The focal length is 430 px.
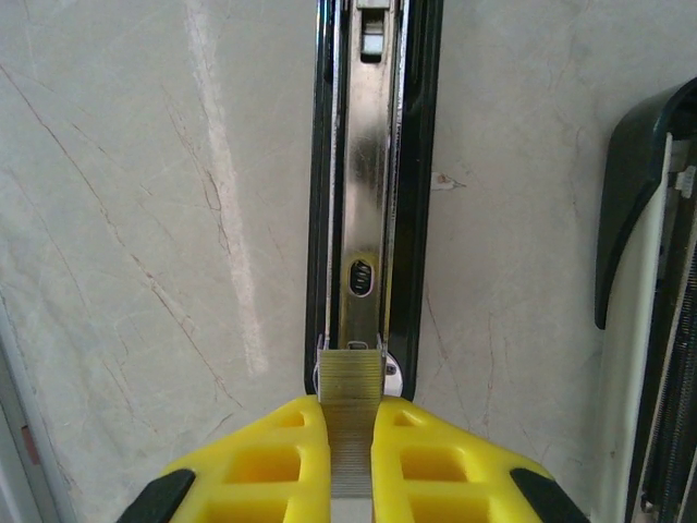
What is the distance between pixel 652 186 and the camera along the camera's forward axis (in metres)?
0.10

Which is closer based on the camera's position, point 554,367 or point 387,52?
point 387,52

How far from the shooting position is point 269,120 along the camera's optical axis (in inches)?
5.04

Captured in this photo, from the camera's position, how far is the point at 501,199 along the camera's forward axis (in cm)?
12.4

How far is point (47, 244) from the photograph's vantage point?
0.495ft

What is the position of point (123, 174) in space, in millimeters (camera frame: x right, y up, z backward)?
(-72, 29, -140)

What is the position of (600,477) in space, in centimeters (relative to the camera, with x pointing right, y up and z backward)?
(7.6, -6.3, -12.5)

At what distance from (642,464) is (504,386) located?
0.04 m

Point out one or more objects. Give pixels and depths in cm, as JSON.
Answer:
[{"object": "open stapler", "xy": [370, 163], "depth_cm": 9.3}]

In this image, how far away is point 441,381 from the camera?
0.14 meters

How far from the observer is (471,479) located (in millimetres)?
66

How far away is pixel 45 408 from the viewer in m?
0.17

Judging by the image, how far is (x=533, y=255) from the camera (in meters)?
0.13

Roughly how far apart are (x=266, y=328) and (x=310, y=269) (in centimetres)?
3.0

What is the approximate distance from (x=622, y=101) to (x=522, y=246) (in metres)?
0.05

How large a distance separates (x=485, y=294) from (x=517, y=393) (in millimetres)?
36

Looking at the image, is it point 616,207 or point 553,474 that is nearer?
point 616,207

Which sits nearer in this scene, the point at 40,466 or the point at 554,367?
the point at 554,367
